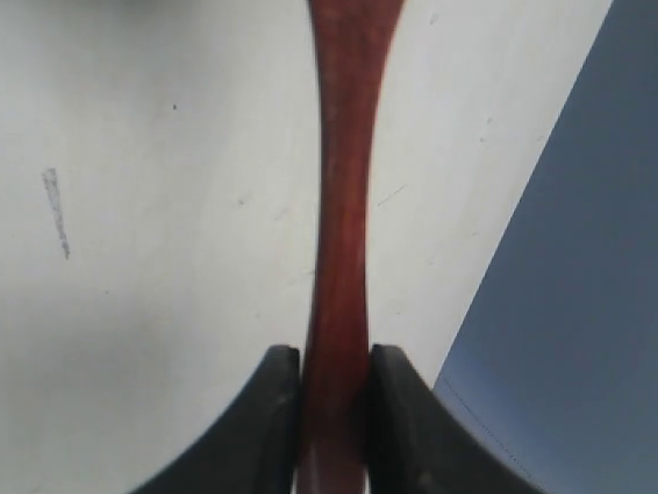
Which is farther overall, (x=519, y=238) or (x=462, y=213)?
(x=519, y=238)

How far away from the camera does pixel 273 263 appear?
0.297 metres

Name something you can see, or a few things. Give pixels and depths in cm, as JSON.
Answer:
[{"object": "spoon", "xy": [338, 212], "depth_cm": 10.1}]

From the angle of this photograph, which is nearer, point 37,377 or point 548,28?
point 37,377

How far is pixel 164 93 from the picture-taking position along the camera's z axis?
201mm

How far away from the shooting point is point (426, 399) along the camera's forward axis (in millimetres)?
93

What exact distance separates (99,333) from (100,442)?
0.090 meters

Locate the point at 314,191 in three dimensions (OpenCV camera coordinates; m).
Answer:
(-0.007, -0.027, 0.277)

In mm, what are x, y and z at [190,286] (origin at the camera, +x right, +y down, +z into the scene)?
(-66, 19, 274)

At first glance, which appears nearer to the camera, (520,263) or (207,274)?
(207,274)

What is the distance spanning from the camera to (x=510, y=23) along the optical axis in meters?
0.277

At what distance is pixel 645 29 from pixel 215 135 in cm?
25.2

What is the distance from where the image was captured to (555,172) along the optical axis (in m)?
0.416

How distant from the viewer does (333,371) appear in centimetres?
10.6

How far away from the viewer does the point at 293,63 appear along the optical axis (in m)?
0.222

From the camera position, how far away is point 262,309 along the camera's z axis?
0.318 metres

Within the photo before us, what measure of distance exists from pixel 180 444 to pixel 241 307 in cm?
11.8

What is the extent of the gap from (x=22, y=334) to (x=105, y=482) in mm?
152
